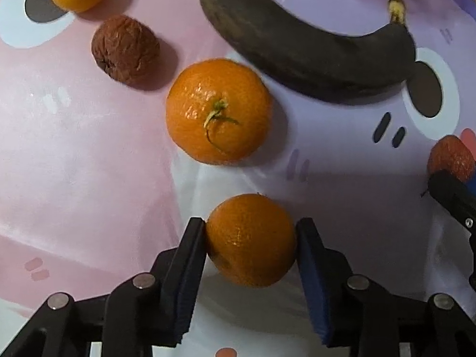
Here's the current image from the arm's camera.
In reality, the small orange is 1.4 in wide.
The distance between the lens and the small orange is 4.2 in.
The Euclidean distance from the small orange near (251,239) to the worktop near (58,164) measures 4.0 in.
